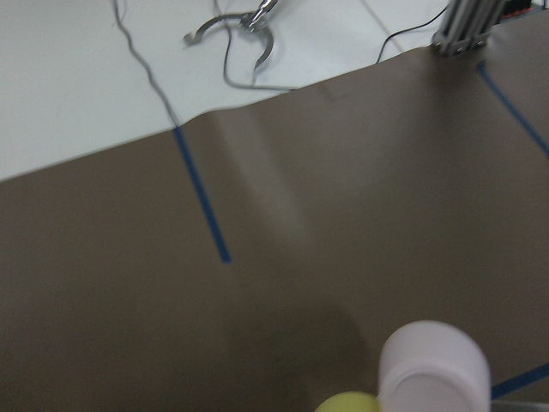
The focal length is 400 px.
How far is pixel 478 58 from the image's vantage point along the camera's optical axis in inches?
19.52

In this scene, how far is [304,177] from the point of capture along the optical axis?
1.435 feet

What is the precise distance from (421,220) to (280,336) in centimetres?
19.1

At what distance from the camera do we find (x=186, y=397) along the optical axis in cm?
36.1

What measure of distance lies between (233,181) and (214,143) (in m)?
0.052

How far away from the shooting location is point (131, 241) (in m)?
0.410

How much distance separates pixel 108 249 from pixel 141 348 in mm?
106

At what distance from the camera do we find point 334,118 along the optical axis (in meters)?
0.464

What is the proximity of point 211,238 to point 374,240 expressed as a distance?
0.169 metres

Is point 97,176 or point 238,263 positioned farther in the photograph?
point 97,176

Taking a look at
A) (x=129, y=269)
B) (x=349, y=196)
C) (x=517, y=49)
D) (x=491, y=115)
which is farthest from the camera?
(x=517, y=49)

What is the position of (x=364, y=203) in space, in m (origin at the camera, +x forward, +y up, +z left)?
(0.428, 0.005, -0.096)

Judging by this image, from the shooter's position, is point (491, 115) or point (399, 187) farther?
point (491, 115)

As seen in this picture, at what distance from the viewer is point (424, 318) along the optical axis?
387 mm

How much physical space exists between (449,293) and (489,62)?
299 mm

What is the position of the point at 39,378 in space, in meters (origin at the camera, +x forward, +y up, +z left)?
(0.365, -0.157, 0.217)

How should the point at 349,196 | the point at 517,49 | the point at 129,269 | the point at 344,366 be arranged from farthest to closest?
the point at 517,49 → the point at 349,196 → the point at 129,269 → the point at 344,366

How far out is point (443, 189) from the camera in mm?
434

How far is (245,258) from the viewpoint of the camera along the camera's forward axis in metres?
0.405

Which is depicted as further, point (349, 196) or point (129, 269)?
point (349, 196)

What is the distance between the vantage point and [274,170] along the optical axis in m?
0.440

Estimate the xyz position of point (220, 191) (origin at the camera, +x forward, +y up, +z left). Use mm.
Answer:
(430, 18, 59)
